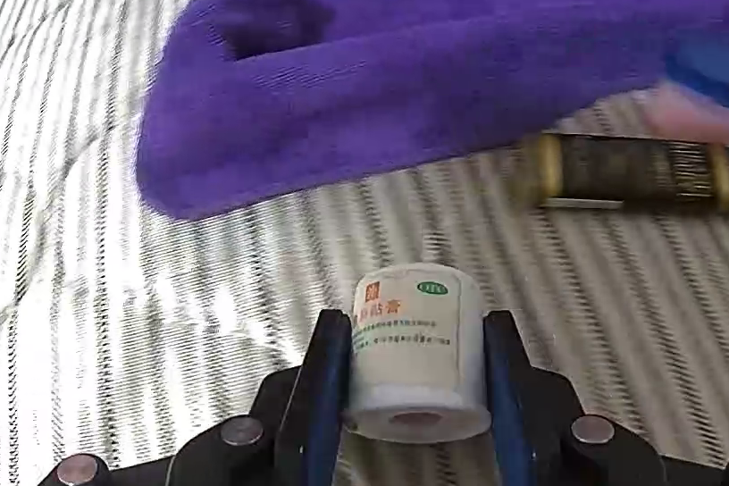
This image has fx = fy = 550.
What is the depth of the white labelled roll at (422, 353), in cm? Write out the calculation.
True span ≈ 2.5 cm
Edge pixels: (352, 353), (483, 353)
Apparent span = 483 - 352 = 131 px
Depth = focal length × true span / apparent span = 550 × 2.5 / 131 = 10.5 cm
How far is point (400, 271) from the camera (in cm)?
10.9
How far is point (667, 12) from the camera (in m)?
0.146
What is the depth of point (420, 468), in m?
0.111
